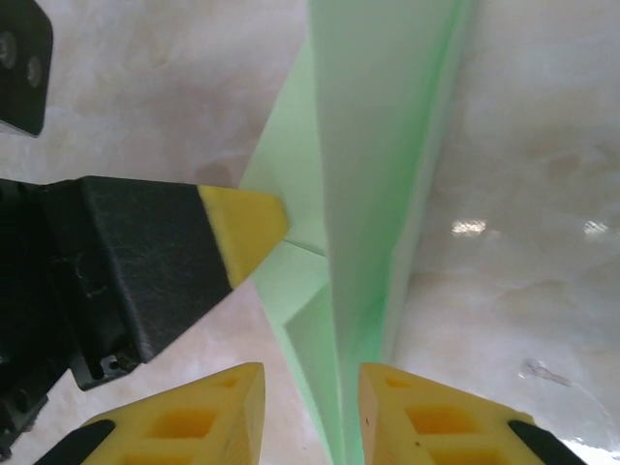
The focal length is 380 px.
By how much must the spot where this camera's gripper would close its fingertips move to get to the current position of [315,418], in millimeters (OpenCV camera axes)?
(2, 44, 73)

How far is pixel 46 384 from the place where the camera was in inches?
3.77

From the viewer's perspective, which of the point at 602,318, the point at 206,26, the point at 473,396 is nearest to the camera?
the point at 473,396

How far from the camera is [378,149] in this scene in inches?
5.85

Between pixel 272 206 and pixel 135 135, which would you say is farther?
pixel 135 135

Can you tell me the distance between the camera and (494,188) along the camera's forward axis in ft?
0.431

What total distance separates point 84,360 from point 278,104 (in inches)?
4.88

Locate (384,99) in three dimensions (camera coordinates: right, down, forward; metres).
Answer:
(0.029, -0.053, 0.147)

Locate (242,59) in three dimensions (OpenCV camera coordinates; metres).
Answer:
(-0.032, -0.084, 0.179)

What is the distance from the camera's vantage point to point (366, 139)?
0.494ft

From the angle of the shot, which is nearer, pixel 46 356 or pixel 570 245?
pixel 46 356

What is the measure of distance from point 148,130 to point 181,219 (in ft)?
0.405

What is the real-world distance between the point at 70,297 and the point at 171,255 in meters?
0.031

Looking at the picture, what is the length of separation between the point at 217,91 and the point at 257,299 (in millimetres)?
104

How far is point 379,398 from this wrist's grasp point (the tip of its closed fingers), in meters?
0.026

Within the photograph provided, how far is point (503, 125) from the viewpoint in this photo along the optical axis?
0.129 meters

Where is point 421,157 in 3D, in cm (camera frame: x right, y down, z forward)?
(4.1, -2.9, 14.0)

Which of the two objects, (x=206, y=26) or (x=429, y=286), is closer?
(x=429, y=286)

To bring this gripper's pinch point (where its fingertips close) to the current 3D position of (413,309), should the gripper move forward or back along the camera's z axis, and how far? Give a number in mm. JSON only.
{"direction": "forward", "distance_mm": 53}

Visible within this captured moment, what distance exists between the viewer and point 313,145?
0.162 m

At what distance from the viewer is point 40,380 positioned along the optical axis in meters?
0.094

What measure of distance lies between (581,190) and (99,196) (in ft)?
0.474

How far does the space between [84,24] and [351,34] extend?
0.183m

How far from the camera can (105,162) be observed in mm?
230

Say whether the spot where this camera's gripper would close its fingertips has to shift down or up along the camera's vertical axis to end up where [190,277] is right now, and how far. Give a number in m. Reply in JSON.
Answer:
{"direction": "up", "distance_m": 0.023}

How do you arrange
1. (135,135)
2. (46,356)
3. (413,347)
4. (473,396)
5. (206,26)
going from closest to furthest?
(473,396) → (46,356) → (413,347) → (206,26) → (135,135)

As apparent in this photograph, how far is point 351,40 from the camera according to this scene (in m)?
0.153
